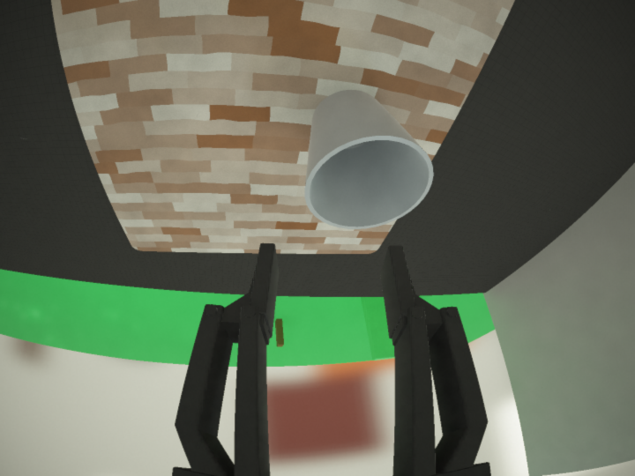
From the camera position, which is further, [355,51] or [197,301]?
[197,301]

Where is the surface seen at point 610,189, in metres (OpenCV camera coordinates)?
(0.523, -0.086, 0.347)

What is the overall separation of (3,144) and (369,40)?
349 mm

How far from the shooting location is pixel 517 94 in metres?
0.21

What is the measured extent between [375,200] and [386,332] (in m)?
1.95

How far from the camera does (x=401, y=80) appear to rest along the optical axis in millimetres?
200

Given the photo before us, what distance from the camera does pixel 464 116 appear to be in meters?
0.23

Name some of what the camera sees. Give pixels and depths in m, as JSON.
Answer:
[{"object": "cup", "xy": [363, 168], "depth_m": 0.237}]

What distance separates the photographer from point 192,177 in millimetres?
256

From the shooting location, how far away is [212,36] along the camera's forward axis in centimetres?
15.6

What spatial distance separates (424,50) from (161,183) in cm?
25.3

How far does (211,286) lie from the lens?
0.44 metres

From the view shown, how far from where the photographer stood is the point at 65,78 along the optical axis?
0.15m

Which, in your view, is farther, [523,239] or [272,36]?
[523,239]

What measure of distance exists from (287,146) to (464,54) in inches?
6.49

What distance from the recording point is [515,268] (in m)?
0.55

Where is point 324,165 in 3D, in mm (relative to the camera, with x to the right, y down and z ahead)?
(5, -56, 227)

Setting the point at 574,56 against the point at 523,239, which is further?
the point at 523,239
